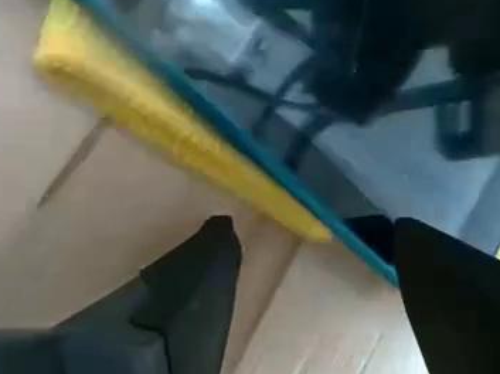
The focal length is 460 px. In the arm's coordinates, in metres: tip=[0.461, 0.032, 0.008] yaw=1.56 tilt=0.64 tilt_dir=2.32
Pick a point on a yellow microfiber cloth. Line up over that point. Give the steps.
Yellow microfiber cloth: at (87, 65)
Spot straight below the gripper: (321, 242)
Error right in the picture ≈ -0.053 m
Error up in the picture ≈ 0.033 m
Picture right, in the arm's axes = (cos(yaw), sin(yaw)) = (cos(1.56), sin(1.56)) = (0.011, 1.000)
Picture up, in the arm's axes = (-sin(yaw), cos(yaw)) = (-1.000, 0.011)
Move = error right × picture right + error up × picture up = -0.053 × (0.011, 1.000) + 0.033 × (-1.000, 0.011) = (-0.034, -0.053) m
New position = tip + move = (0.461, 0.032) + (-0.034, -0.053) = (0.427, -0.021) m
Length of the move = √((-0.034)² + (-0.053)²) = 0.063 m
Already lined up (within 0.02 m)? 0.063 ≥ 0.02, so no
